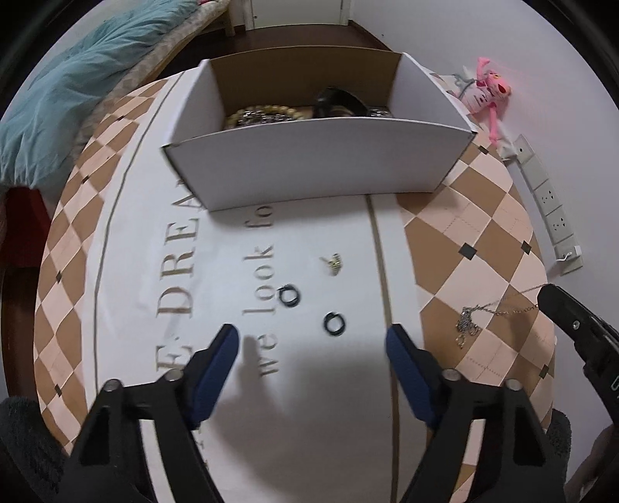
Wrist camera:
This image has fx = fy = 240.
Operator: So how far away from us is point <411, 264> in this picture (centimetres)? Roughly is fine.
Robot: 15
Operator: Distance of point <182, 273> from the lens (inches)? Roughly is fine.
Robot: 6
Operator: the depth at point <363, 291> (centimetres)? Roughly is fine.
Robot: 14
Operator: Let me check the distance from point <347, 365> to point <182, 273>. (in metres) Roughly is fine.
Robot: 0.12
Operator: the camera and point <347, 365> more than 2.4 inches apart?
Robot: Yes.
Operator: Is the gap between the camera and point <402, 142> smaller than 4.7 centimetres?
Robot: No.
